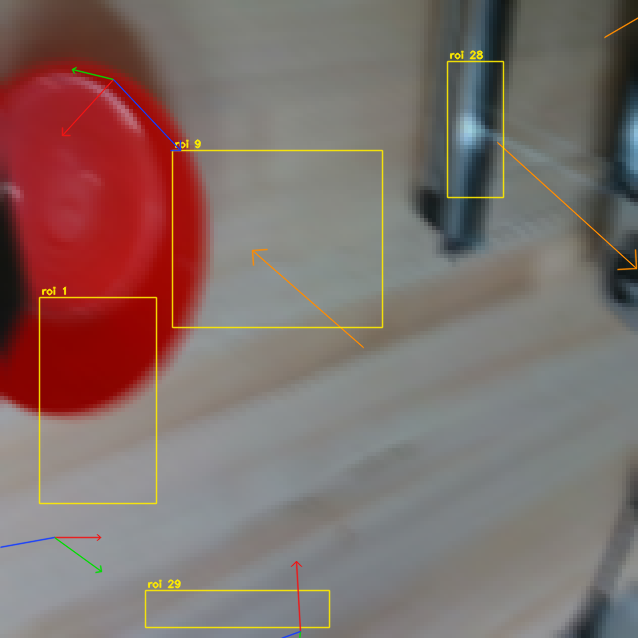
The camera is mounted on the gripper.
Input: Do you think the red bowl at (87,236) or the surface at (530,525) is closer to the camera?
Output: Of the red bowl at (87,236) and the surface at (530,525), the one in front from the camera's view is the red bowl at (87,236).
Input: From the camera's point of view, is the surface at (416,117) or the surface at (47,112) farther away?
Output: Of the two, the surface at (47,112) and the surface at (416,117), the farther is the surface at (416,117).
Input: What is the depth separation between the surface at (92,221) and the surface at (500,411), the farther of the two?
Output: The front-to-back separation from the surface at (92,221) back to the surface at (500,411) is 22.0 cm.
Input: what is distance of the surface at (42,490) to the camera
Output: The surface at (42,490) has a depth from the camera of 36.3 cm.
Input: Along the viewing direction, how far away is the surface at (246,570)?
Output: The surface at (246,570) lies at roughly 46.2 cm from the camera.
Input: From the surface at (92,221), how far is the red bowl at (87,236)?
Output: Between the surface at (92,221) and the red bowl at (87,236), the distance is 0.8 cm.
